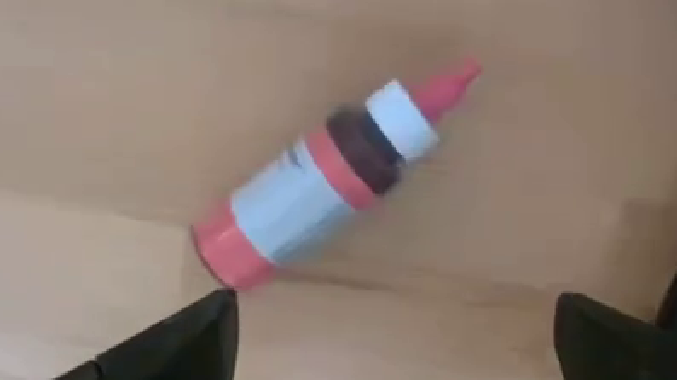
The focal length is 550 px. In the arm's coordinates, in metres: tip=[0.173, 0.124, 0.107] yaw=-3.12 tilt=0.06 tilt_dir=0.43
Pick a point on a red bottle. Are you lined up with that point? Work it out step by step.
Red bottle: at (319, 176)
Going straight down, the gripper lands at: (397, 169)
Error right in the image: about -0.027 m
Error up in the image: about -0.002 m
Image right, in the arm's axes = (cos(yaw), sin(yaw)) = (cos(-3.12), sin(-3.12)) = (-1.000, -0.022)
Image up, in the arm's axes = (-sin(yaw), cos(yaw)) = (0.022, -1.000)
Move = error right * image right + error up * image up = -0.027 * (-1.000, -0.022) + (-0.002) * (0.022, -1.000) = (0.027, 0.003) m
Target = tip + move = (0.173, 0.124) + (0.027, 0.003) = (0.200, 0.127) m
Distance to move = sqrt(0.027^2 + 0.003^2) = 0.027 m
Lined up (within 0.02 m)? 0.027 >= 0.02, so no
